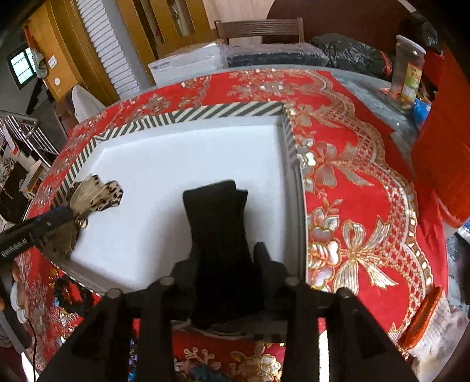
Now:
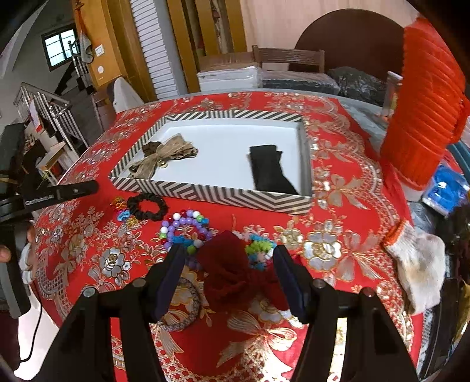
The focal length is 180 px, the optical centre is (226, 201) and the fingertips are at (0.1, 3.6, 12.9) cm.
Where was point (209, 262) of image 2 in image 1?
out of view
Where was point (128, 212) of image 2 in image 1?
[58, 301]
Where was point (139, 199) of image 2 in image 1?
[67, 280]
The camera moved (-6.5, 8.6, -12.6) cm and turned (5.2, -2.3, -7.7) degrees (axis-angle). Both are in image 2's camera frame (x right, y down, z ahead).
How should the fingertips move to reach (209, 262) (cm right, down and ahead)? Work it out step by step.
In image 1: out of view, so can't triangulate
Depth by eye ≈ 16.8 cm
Right of the camera ≈ -1.7 cm
Down from the camera ≈ 6.0 cm
From the fingertips = (right, down, depth) - fingertips = (-1.7, 6.0, 16.8) - (0.1, 3.6, 12.9) = (-1.8, 2.4, 3.9) cm
Is that point where the fingertips would close? no
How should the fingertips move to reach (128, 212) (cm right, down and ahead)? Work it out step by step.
In image 1: (58, 301)
Lens distortion: too large to triangulate
Depth by eye ≈ 25.5 cm
Right of the camera ≈ -15.7 cm
Down from the camera ≈ 1.8 cm
From the fingertips = (right, down, depth) - fingertips = (-15.7, 1.8, 25.5) - (0.1, 3.6, 12.9) = (-15.8, -1.8, 12.6) cm
Is that point where the fingertips would close? no
